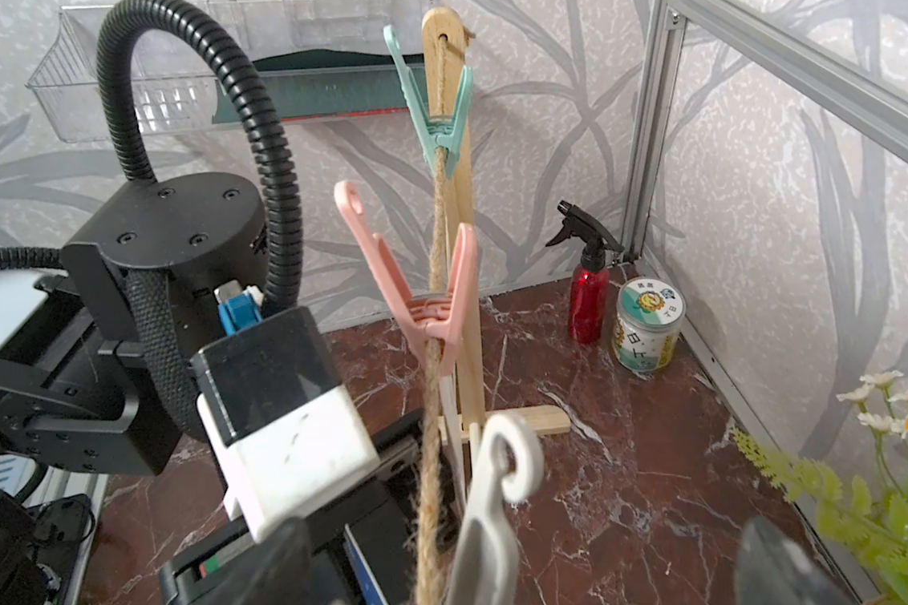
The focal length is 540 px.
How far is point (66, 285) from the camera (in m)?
0.254
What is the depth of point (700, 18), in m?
0.614
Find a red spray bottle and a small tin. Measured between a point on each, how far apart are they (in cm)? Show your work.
Red spray bottle: at (588, 282), depth: about 68.5 cm
Small tin: at (652, 309), depth: about 67.2 cm
Difference in the image plane: about 8.4 cm
Depth difference = 68.5 - 67.2 = 1.3 cm
Distance = sqrt(difference in the image plane^2 + depth difference^2) = sqrt(8.4^2 + 1.3^2) = 8.5 cm
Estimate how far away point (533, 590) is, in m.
0.520
